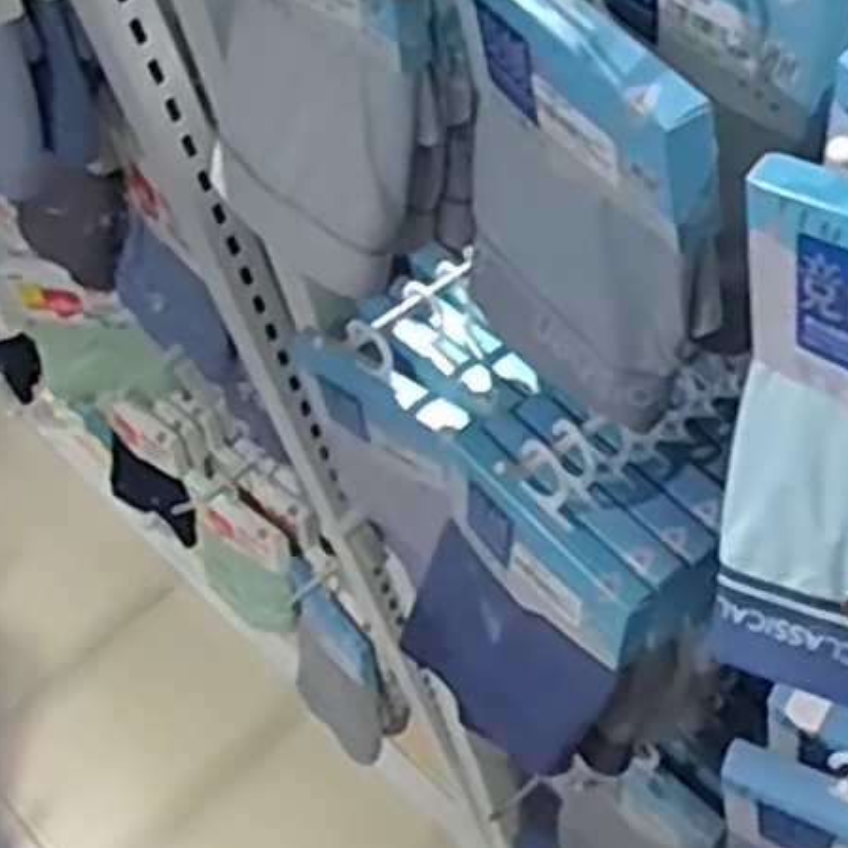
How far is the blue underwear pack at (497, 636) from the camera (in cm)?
66.4
